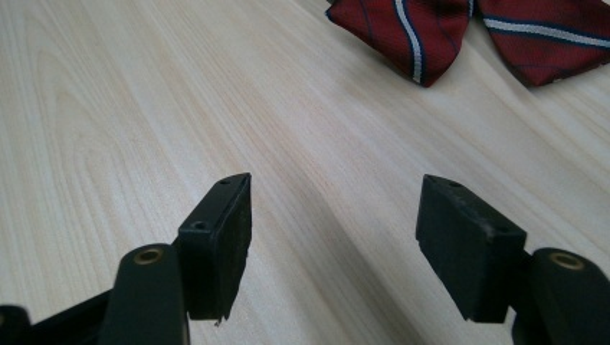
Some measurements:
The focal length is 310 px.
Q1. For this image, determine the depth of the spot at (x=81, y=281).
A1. 14.2 centimetres

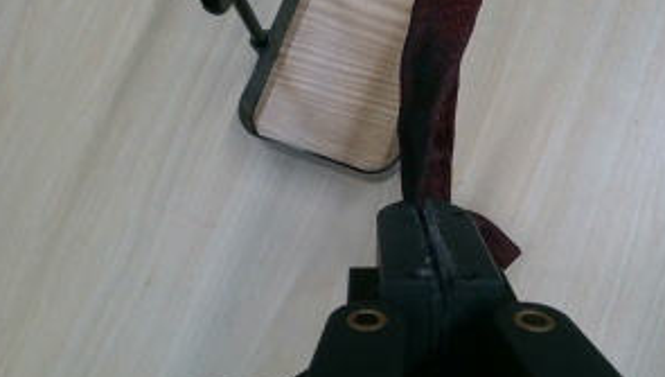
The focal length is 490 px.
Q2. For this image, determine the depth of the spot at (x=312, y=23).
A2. 31.4 centimetres

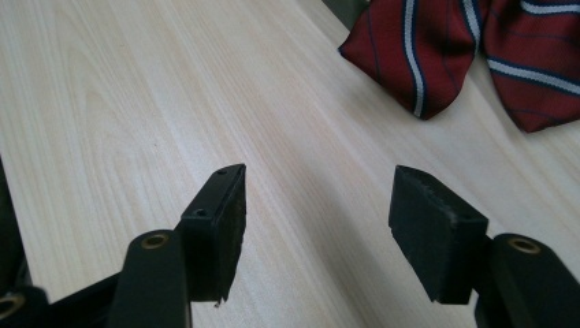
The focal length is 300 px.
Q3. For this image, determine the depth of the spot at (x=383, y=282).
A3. 14.0 centimetres

